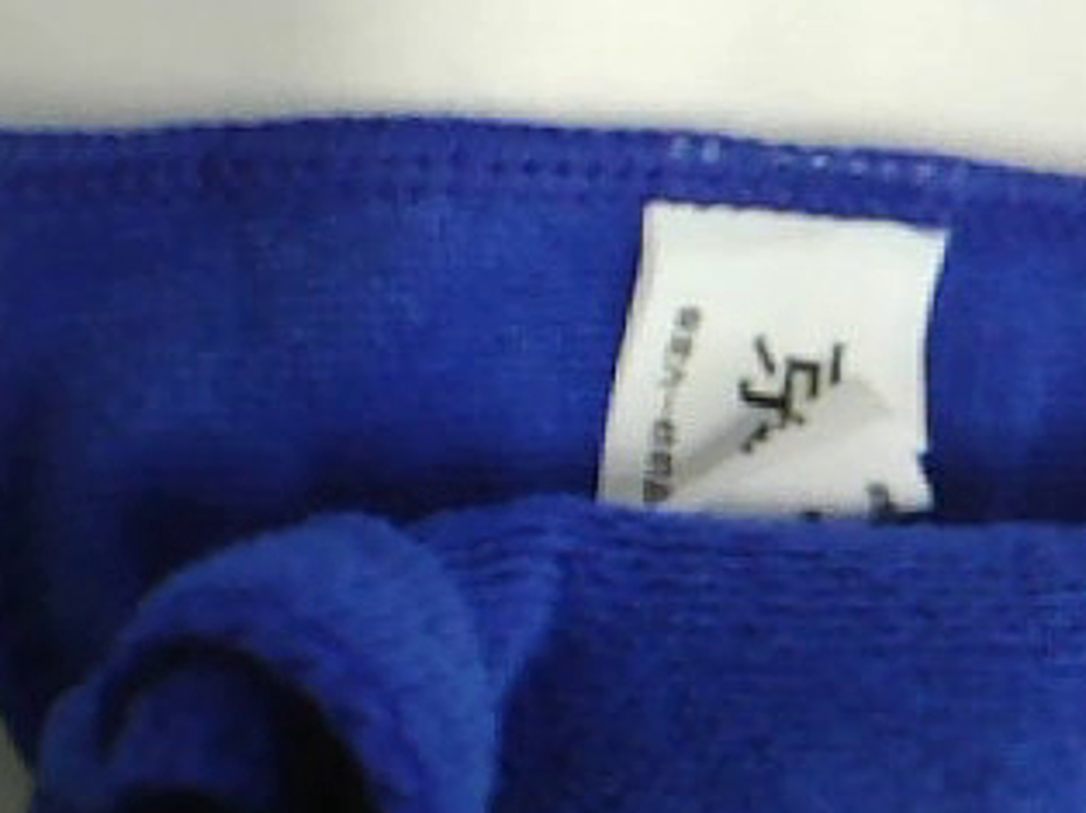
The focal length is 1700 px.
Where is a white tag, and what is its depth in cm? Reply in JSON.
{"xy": [766, 399], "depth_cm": 13.6}
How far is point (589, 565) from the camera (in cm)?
12.9
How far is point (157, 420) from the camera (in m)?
0.125
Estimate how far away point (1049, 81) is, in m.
0.140
